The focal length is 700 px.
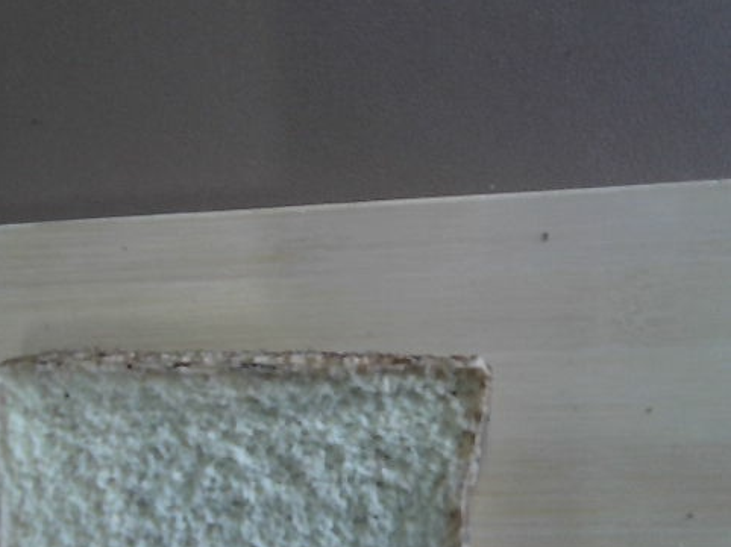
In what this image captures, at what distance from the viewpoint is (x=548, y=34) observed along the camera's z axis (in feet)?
0.564

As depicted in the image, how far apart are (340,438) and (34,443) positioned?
69 millimetres

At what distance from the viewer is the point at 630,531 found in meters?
0.153

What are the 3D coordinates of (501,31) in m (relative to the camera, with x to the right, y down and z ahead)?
(0.033, -0.059, 0.173)

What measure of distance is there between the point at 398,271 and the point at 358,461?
43mm

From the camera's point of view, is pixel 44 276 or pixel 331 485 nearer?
pixel 331 485

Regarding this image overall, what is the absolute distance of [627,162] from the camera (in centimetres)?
16.8

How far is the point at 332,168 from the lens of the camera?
178 mm

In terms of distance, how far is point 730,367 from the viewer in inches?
5.96

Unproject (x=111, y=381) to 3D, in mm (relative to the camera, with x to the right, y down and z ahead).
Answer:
(-56, 24, 155)

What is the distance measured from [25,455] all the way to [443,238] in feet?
0.348

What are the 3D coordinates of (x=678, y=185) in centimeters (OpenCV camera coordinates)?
(6.9, -1.9, 15.5)

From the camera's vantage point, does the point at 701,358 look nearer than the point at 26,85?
Yes

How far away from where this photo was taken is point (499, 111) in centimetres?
17.3

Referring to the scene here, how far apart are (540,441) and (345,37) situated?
0.357 feet

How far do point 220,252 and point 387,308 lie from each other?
0.042m

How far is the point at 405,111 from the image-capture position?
17.6cm

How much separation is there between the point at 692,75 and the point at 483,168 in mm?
53

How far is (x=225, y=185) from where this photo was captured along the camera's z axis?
18.1 centimetres

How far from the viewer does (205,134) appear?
18.2 cm

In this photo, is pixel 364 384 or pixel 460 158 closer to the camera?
pixel 364 384
